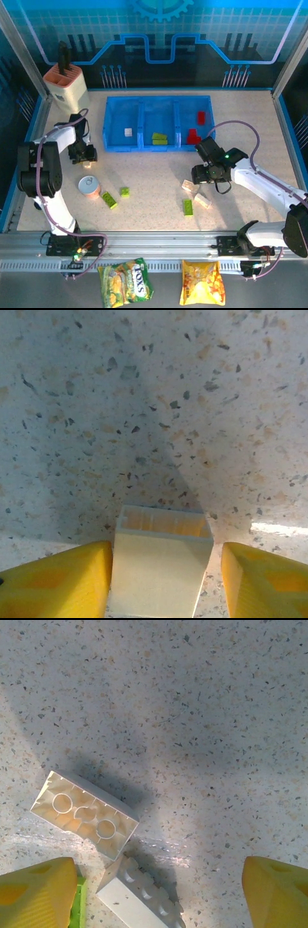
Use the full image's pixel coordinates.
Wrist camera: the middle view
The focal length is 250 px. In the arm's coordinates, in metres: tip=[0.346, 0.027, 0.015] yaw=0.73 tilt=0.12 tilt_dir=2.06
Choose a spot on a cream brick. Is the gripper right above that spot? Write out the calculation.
Cream brick: pixel (159, 573)
Where the gripper would land: (166, 555)
Offset right in the picture ~ -0.002 m
Offset up in the picture ~ 0.002 m
Picture right, in the arm's axes = (cos(yaw), sin(yaw)) = (cos(0.73), sin(0.73)) = (0.745, 0.667)
Picture up, in the arm's axes = (-sin(yaw), cos(yaw)) = (-0.667, 0.745)
Move = offset right * picture right + offset up * picture up = -0.002 * (0.745, 0.667) + 0.002 * (-0.667, 0.745) = (-0.003, 0.000) m
Goal = tip + move = (0.346, 0.027) + (-0.003, 0.000) = (0.343, 0.027) m
Length of the move = sqrt((-0.003)**2 + 0.000**2) = 0.003 m
Lined up (within 0.02 m)? 0.003 < 0.02, so yes
